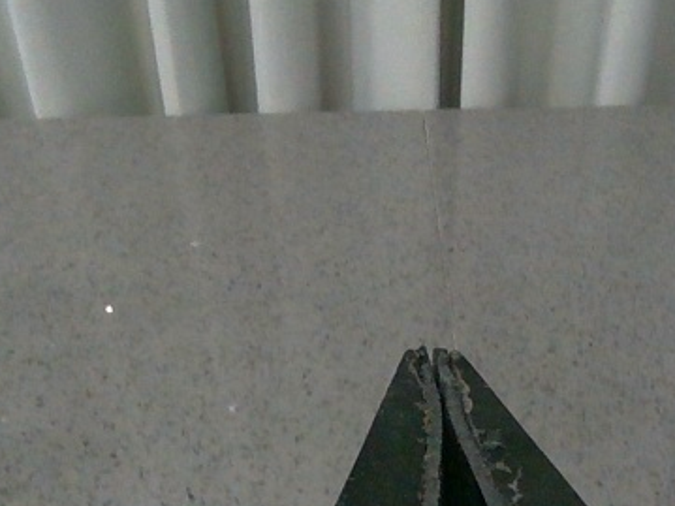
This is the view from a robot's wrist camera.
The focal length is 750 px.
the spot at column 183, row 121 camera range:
26 inches.
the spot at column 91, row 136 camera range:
25 inches.
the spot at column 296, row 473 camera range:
13 inches.
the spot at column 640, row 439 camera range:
14 inches.
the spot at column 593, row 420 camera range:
14 inches.
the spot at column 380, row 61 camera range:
26 inches.
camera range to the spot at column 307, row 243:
19 inches.
